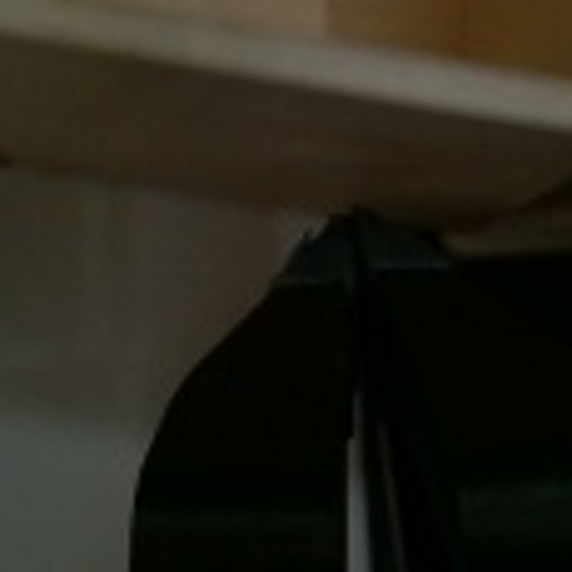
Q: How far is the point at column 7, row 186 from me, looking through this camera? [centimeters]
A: 18.7 centimeters
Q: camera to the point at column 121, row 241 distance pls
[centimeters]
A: 18.8 centimeters
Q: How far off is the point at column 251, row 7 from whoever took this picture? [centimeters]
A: 18.3 centimeters
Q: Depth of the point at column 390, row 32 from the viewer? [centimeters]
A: 18.5 centimeters
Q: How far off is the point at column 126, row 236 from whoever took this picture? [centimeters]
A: 18.8 centimeters
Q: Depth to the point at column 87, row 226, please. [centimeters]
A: 18.8 centimeters
